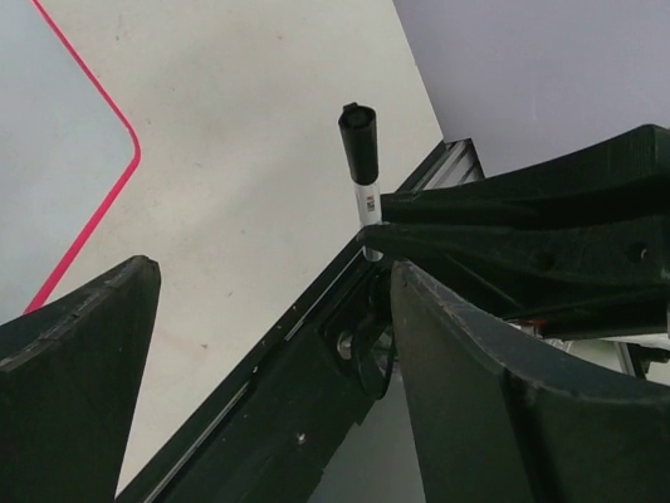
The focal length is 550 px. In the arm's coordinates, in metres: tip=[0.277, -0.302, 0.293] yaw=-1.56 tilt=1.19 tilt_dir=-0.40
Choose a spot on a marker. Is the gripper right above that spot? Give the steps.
Marker: pixel (363, 164)
Spot straight below the gripper: (36, 272)
Gap right in the image ≈ 0.049 m
Gap up in the image ≈ 0.038 m
Image right, in the arm's axes = (cos(yaw), sin(yaw)) = (cos(-1.56), sin(-1.56)) = (0.011, -1.000)
Image up, in the arm's axes = (-sin(yaw), cos(yaw)) = (1.000, 0.011)
Move = gap right × image right + gap up × image up = 0.049 × (0.011, -1.000) + 0.038 × (1.000, 0.011) = (0.039, -0.049) m
Goal = tip + move = (0.277, -0.302) + (0.039, -0.049) = (0.316, -0.351) m
Distance to move = √(0.039² + (-0.049)²) = 0.063 m
Lined up (within 0.02 m)? 0.063 ≥ 0.02, so no
